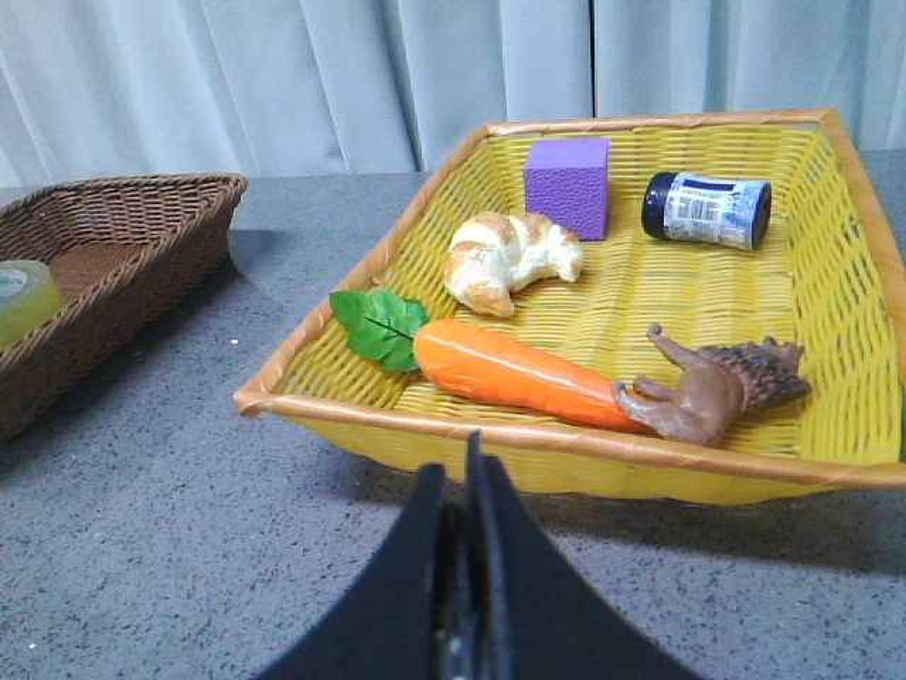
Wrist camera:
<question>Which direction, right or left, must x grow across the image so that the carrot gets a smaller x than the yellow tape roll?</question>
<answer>left</answer>
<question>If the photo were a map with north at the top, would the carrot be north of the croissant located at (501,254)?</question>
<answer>no</answer>
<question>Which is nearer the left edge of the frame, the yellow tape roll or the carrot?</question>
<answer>the yellow tape roll</answer>
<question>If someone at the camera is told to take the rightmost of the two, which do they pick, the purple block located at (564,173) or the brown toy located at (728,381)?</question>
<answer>the brown toy</answer>
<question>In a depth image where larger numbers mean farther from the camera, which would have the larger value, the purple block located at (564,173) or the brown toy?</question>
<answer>the purple block</answer>
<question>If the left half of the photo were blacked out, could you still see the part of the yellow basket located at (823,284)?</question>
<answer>yes</answer>
